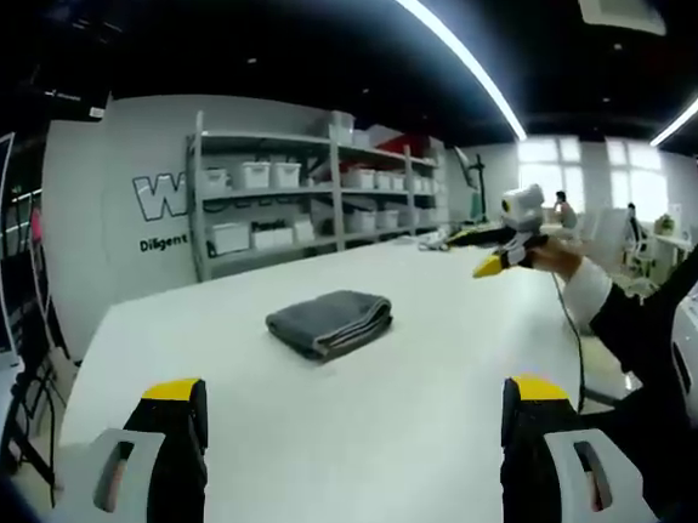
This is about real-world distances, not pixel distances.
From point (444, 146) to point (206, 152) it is 5.01 m.
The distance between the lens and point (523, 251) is 0.34 m.
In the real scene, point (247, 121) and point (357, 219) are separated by 1.91 m, point to point.
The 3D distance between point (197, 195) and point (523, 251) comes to 2.14 m.
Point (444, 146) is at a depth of 5.27 m.
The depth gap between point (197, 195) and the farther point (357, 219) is 1.60 m.
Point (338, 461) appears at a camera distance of 0.19 m.
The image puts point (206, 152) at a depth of 2.24 m.
